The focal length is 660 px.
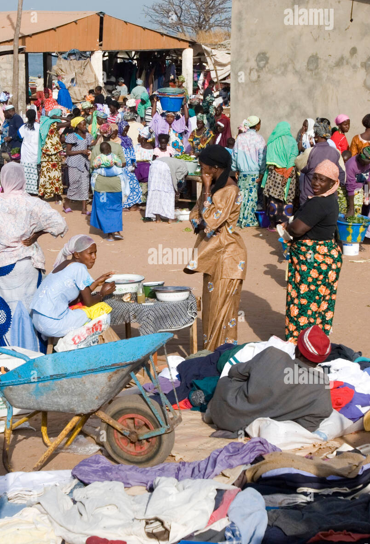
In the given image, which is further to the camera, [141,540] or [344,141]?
[344,141]

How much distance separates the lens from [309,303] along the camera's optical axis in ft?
20.1

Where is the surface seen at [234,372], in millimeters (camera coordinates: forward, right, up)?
(4852, 366, -738)

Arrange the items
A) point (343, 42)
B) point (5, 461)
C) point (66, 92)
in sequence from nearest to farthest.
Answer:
1. point (5, 461)
2. point (343, 42)
3. point (66, 92)

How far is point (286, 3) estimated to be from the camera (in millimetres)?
12706

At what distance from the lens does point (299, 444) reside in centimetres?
447

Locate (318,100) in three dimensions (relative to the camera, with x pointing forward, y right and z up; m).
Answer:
(12.50, 2.51, 3.24)

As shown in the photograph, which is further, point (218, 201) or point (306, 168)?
point (306, 168)

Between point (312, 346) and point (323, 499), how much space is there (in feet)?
4.67

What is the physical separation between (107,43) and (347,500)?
22.1 metres

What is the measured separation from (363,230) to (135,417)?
709 cm

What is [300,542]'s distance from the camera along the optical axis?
3.27m

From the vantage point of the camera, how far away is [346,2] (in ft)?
38.8

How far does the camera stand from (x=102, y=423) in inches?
177

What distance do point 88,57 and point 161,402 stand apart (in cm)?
2065

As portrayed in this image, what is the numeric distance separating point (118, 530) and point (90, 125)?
1291cm

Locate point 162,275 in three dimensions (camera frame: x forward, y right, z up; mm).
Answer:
(9722, -333, -58)

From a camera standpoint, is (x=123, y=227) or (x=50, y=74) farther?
(x=50, y=74)

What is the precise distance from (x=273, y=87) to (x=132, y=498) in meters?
10.8

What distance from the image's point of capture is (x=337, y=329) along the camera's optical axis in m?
7.68

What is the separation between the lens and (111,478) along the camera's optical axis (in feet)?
13.4

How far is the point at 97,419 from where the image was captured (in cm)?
529

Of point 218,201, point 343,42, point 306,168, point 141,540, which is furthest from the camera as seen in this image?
point 343,42
